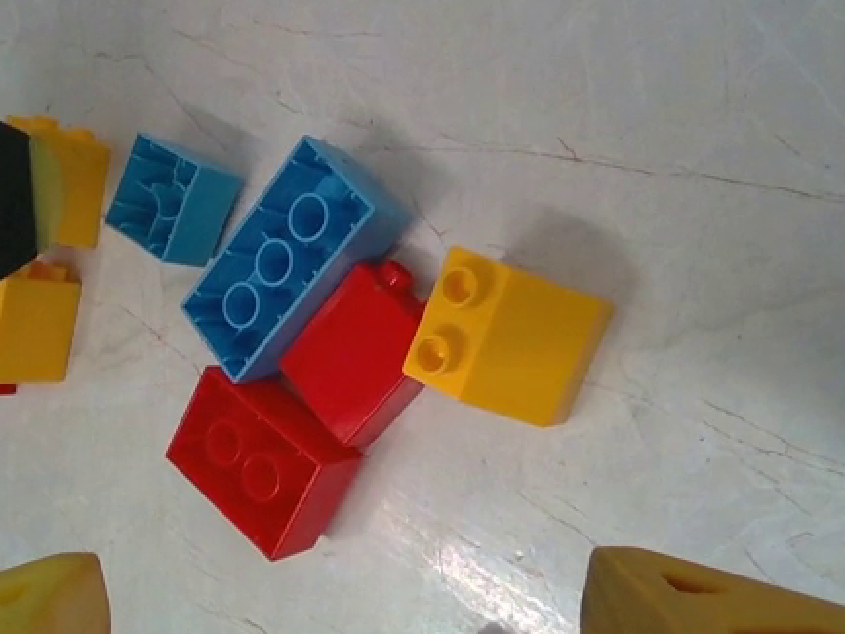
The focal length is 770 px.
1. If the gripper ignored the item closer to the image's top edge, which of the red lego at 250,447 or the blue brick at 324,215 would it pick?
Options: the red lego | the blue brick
the red lego
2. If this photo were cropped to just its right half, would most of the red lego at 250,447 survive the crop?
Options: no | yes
no
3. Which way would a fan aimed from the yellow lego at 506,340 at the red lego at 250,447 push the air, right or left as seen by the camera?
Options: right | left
left
